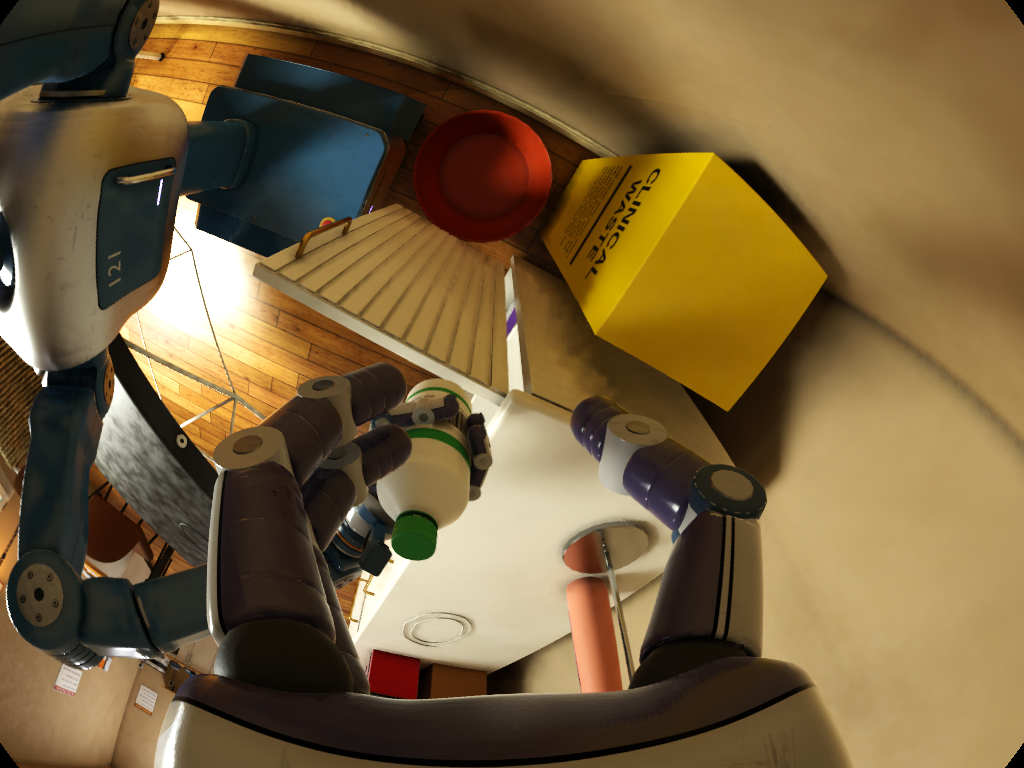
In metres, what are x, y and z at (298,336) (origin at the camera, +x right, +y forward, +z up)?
(-0.758, 1.185, 0.169)

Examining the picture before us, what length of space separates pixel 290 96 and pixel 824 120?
3.395 feet

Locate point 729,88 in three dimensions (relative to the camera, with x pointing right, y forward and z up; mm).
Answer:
(207, 237, 281)

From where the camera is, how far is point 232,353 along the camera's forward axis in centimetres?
120.4

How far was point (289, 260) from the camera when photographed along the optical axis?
388 mm

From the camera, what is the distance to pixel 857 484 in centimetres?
42.7

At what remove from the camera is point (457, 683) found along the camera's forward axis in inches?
36.48

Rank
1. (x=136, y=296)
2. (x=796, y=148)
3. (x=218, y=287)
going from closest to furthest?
(x=796, y=148) < (x=136, y=296) < (x=218, y=287)

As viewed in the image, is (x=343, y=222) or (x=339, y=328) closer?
(x=343, y=222)

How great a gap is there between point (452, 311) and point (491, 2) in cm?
44.0

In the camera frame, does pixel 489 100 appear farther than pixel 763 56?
Yes

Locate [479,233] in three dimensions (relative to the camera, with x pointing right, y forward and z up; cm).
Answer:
(-9.0, 98.9, 41.9)

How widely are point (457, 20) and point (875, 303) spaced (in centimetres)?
80.2

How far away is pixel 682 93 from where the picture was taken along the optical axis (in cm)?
30.9

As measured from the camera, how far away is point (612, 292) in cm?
43.2

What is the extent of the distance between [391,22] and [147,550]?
9.106 ft

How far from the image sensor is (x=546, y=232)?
0.945 metres

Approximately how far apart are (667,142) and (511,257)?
0.628 metres

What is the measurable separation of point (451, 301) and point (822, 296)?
2.552 feet

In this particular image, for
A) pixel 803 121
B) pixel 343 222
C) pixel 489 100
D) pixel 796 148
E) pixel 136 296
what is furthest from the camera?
pixel 489 100

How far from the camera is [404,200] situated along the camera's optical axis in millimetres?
973

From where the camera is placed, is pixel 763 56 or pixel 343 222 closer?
pixel 763 56

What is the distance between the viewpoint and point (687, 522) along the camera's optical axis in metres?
0.081
